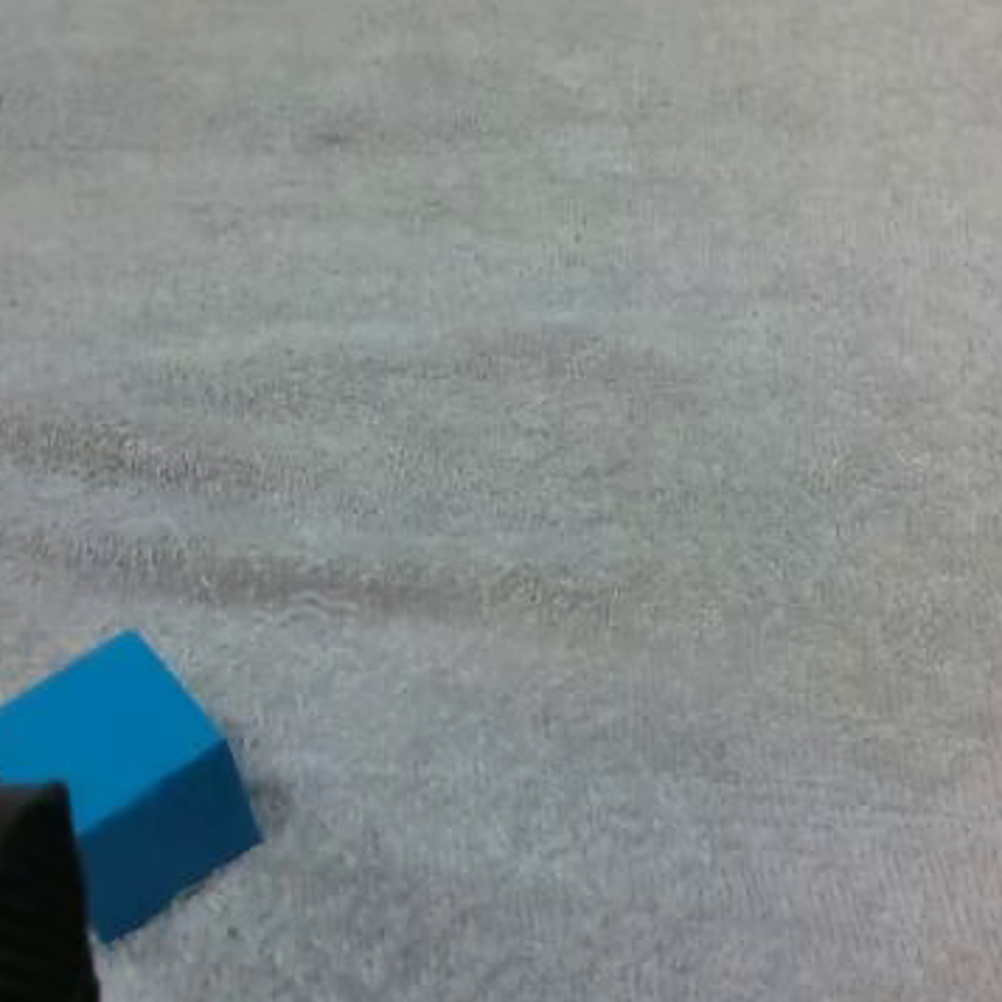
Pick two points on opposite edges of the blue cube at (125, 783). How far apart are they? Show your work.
True size ≈ 5.0 cm
Edge pixels: (53, 676), (192, 883)
Apparent size = √((192 − 53)² + (883 − 676)²) = 249 px
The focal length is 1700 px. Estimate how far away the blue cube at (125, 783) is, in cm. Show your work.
Depth = focal length × true size / apparent size = 1700 × 5.0 / 249 = 34.1 cm
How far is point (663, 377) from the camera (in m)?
0.434
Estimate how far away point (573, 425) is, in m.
0.425
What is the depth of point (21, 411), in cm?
44.0
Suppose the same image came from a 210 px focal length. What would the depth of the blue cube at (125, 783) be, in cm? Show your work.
Depth = focal length × true size / apparent size = 210 × 5.0 / 249 = 4.2 cm
